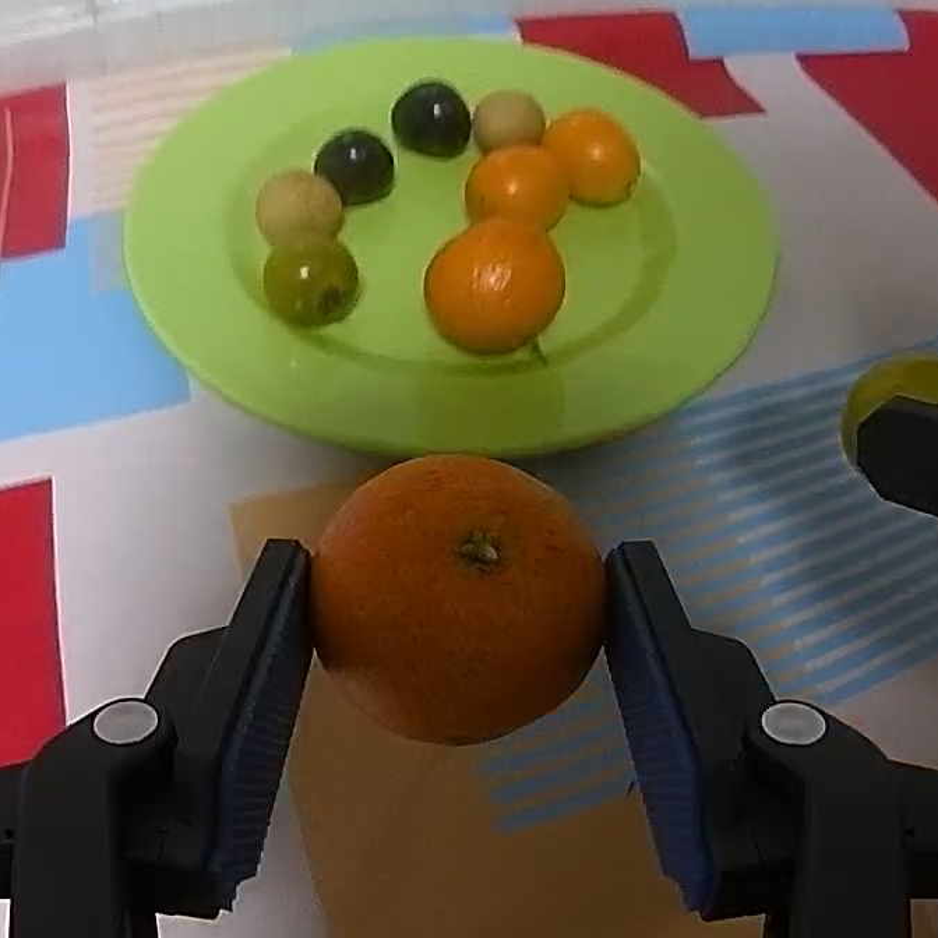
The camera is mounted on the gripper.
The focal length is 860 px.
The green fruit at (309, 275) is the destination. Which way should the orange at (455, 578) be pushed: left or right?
left
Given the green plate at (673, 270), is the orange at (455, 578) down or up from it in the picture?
down
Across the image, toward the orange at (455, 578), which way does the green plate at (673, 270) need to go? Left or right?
left
